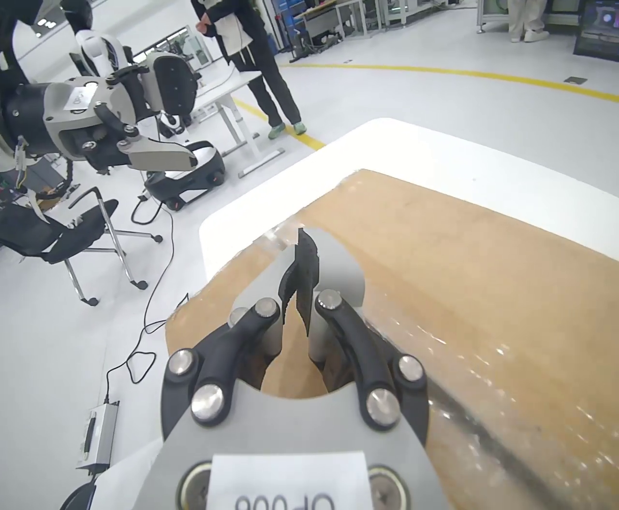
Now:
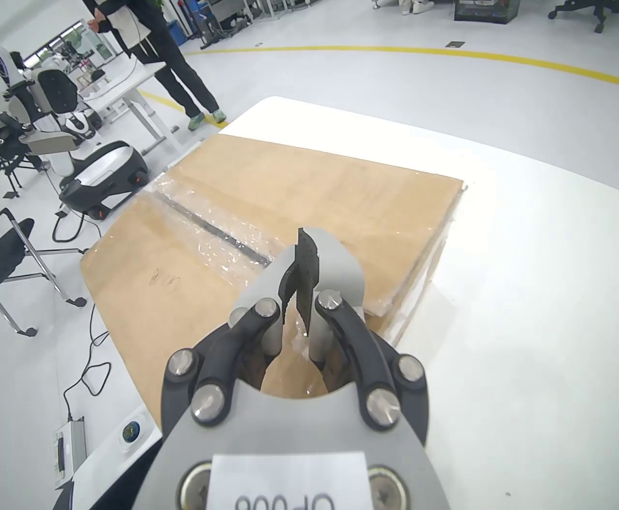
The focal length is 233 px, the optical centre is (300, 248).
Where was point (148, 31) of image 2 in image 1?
[250, 39]
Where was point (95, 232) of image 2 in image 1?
[168, 220]
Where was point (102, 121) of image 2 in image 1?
[191, 120]
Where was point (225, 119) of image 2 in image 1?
[305, 131]
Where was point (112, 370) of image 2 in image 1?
[156, 361]
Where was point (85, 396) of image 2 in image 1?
[125, 381]
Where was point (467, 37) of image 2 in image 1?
[589, 74]
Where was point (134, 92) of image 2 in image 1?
[227, 98]
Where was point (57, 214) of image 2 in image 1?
[139, 197]
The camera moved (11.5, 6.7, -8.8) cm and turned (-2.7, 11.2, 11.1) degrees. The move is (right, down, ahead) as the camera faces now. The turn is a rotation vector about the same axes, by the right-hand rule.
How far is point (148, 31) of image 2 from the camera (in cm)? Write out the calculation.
Same point in image 1: (250, 39)
Lens distortion: too large to triangulate
Depth ≈ 160.9 cm
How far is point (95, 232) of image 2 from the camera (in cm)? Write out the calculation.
Same point in image 1: (168, 220)
Lens distortion: too large to triangulate
Depth ≈ 177.1 cm
